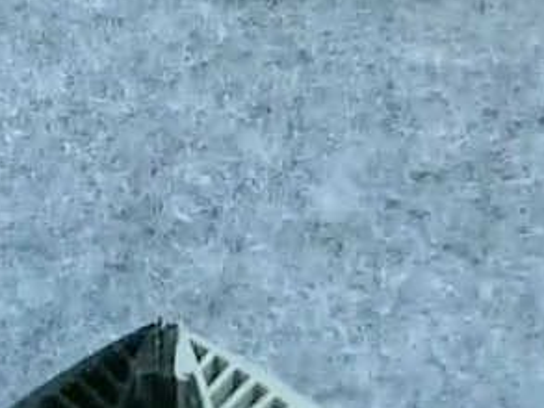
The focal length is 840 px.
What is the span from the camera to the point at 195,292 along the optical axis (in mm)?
137

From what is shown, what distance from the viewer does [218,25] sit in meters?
0.14

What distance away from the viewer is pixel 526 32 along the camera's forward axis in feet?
0.47

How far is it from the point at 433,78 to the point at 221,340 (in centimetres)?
5.6

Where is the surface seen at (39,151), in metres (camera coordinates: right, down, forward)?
(-0.039, -0.009, 0.140)

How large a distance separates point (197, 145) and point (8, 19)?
40mm

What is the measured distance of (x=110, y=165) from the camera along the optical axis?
14.0cm

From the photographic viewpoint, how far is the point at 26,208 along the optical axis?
139mm

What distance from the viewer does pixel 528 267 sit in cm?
13.9

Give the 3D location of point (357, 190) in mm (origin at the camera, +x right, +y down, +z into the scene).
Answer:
(14, -2, 140)

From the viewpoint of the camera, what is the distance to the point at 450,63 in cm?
14.3

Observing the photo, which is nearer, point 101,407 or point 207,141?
point 101,407

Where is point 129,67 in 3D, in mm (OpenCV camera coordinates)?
(-24, -23, 142)

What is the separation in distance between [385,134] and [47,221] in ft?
0.19

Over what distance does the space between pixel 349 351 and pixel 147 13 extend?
6.7 cm

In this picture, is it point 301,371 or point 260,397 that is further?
point 301,371

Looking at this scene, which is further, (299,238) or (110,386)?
(299,238)

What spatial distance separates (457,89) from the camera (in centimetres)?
14.3

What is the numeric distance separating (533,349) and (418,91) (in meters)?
0.05

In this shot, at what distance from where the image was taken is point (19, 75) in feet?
0.47

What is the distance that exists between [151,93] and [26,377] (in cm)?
5.2
